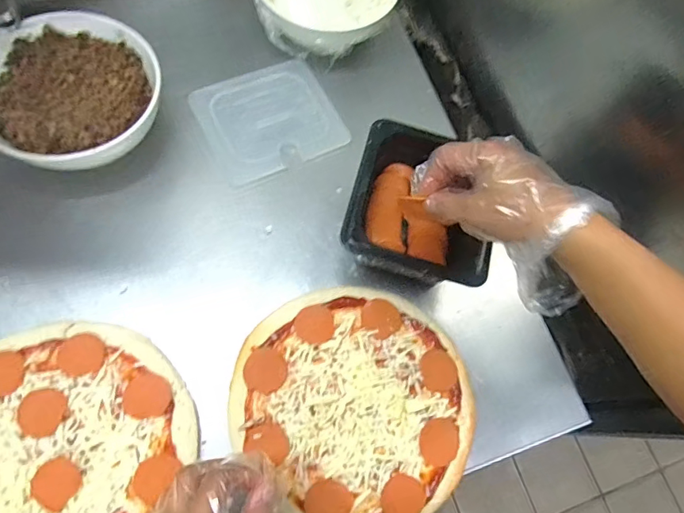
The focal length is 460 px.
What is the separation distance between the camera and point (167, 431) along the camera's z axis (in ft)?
1.510

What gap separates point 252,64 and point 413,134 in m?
0.319

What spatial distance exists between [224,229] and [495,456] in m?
0.411

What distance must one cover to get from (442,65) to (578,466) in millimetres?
1249

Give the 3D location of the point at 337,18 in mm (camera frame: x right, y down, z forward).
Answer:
(-6, -313, 601)

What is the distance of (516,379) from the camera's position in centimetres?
54.7

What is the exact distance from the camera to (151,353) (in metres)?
0.492

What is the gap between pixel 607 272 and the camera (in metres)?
0.334

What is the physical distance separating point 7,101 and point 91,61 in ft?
0.342

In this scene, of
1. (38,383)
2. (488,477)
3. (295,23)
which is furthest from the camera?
(488,477)

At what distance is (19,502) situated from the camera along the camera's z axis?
421 mm

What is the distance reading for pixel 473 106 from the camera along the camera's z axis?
69.8 centimetres

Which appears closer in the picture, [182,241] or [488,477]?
[182,241]

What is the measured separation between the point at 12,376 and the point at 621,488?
1.532 m

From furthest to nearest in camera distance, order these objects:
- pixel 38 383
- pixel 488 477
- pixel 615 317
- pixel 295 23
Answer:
pixel 488 477 → pixel 295 23 → pixel 38 383 → pixel 615 317

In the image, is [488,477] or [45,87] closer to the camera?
[45,87]

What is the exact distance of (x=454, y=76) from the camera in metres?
0.719

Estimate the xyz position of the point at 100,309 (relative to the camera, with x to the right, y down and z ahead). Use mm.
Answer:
(-270, 59, 512)

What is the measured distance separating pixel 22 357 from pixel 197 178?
0.900ft

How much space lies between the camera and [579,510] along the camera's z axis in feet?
4.402

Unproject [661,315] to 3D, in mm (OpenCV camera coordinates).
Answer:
(223, 41, 319)

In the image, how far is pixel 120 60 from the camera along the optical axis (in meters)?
0.560

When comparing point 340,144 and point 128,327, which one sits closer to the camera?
point 128,327
